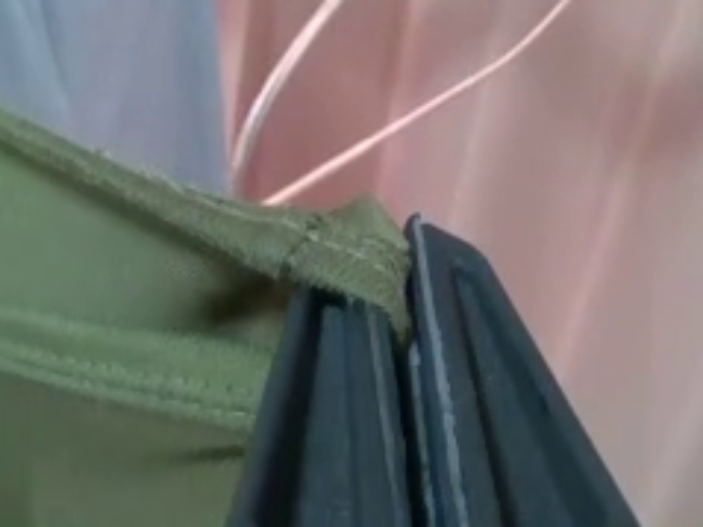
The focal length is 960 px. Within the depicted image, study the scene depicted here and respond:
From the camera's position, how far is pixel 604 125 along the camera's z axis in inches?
27.33

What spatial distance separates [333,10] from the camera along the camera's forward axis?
0.735 metres

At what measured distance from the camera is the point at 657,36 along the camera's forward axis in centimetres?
65.6

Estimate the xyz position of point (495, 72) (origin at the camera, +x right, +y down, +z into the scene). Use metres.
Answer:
(0.107, -0.140, 0.706)

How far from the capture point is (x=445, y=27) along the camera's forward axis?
705 mm

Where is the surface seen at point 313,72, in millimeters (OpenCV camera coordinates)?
(-29, -152, 764)

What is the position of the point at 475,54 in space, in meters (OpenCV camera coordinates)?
(0.092, -0.153, 0.706)

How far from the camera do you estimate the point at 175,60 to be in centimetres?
53.0

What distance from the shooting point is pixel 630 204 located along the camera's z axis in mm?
712

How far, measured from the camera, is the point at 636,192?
0.706 m

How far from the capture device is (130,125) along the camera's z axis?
54.2 centimetres

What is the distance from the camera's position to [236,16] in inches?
30.83

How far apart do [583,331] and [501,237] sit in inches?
3.98
